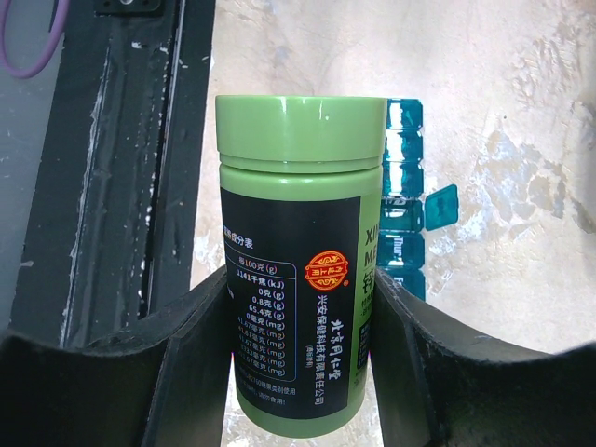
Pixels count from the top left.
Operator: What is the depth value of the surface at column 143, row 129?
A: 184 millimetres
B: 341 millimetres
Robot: B
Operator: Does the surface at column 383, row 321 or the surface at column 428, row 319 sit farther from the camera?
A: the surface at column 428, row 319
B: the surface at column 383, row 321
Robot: B
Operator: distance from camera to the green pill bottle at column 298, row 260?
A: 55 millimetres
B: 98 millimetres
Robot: B
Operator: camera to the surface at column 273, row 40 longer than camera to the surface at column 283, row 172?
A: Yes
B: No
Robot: A
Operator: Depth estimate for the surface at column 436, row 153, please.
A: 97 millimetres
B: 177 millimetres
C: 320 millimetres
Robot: C
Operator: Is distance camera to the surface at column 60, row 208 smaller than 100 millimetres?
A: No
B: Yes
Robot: A
